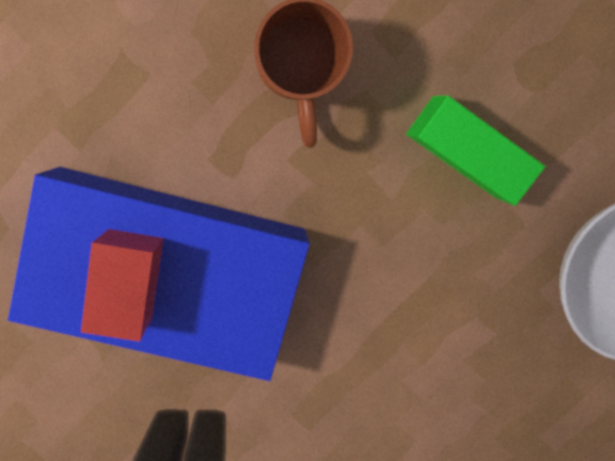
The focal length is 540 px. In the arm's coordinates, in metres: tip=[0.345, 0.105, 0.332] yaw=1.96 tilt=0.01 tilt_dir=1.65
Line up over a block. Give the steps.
Block: pixel (121, 284)
Going straight down, the gripper lands at: (250, 158)
Gap right in the picture ~ -0.086 m
Gap up in the picture ~ -0.079 m
Picture right, in the arm's axes = (cos(yaw), sin(yaw)) = (cos(1.96), sin(1.96)) = (-0.379, 0.925)
Picture up, in the arm's axes = (-sin(yaw), cos(yaw)) = (-0.925, -0.379)
Move = gap right * picture right + gap up * picture up = -0.086 * (-0.379, 0.925) + (-0.079) * (-0.925, -0.379) = (0.106, -0.050) m
Target = tip + move = (0.345, 0.105) + (0.106, -0.050) = (0.451, 0.055) m
Distance to move = sqrt(0.106**2 + (-0.050)**2) = 0.117 m
Lined up before moving (within 0.02 m)? 0.117 >= 0.02, so no
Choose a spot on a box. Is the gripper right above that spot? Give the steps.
Box: pixel (200, 273)
Going straight down, the gripper lands at: (250, 158)
Gap right in the picture ~ -0.036 m
Gap up in the picture ~ -0.085 m
Picture right, in the arm's axes = (cos(yaw), sin(yaw)) = (cos(1.96), sin(1.96)) = (-0.379, 0.925)
Picture up, in the arm's axes = (-sin(yaw), cos(yaw)) = (-0.925, -0.379)
Move = gap right * picture right + gap up * picture up = -0.036 * (-0.379, 0.925) + (-0.085) * (-0.925, -0.379) = (0.092, -0.001) m
Target = tip + move = (0.345, 0.105) + (0.092, -0.001) = (0.437, 0.104) m
Distance to move = sqrt(0.092**2 + (-0.001)**2) = 0.092 m
Lined up (within 0.02 m)? 0.092 >= 0.02, so no
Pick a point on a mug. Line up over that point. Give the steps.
Mug: pixel (303, 54)
Going straight down, the gripper lands at: (250, 158)
Gap right in the picture ~ 0.042 m
Gap up in the picture ~ 0.086 m
Picture right, in the arm's axes = (cos(yaw), sin(yaw)) = (cos(1.96), sin(1.96)) = (-0.379, 0.925)
Picture up, in the arm's axes = (-sin(yaw), cos(yaw)) = (-0.925, -0.379)
Move = gap right * picture right + gap up * picture up = 0.042 * (-0.379, 0.925) + 0.086 * (-0.925, -0.379) = (-0.095, 0.006) m
Target = tip + move = (0.345, 0.105) + (-0.095, 0.006) = (0.250, 0.111) m
Distance to move = sqrt((-0.095)**2 + 0.006**2) = 0.095 m
Lined up before moving (within 0.02 m)? 0.095 >= 0.02, so no
